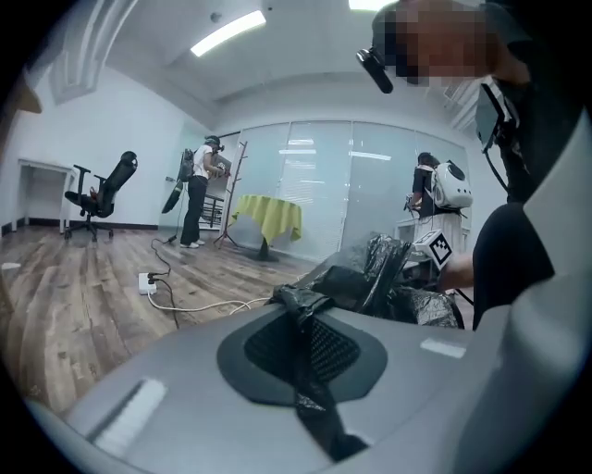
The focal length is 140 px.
<question>Range to the surface at 378,143? Roughly is fine. Tell me briefly.</question>
<answer>The depth is 6 ft.</answer>
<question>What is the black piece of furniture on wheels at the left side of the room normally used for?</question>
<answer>Sitting on</answer>
<question>Please determine how far apart the surface at 378,143 and the yellow-draped table @ 268,218 are. Roughly is fine. Tell me briefly.</question>
<answer>The distance is about 7 ft.</answer>
<question>Depth estimate for the surface at 408,143, please. Roughly is fine. Tell me briefly.</question>
<answer>The camera is 5 ft from the surface at 408,143.</answer>
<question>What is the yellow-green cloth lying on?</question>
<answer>The yellow-green cloth is on a table.</answer>
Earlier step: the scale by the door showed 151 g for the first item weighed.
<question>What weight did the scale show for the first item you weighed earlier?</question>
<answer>The scale showed 151 g for the first item.</answer>
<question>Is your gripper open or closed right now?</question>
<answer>Open</answer>
<question>Please tell me the depth of the yellow-draped table @ 268,218 as seen from the camera. Roughly is fine. Tell me briefly.</question>
<answer>Somewhere near 5 ft.</answer>
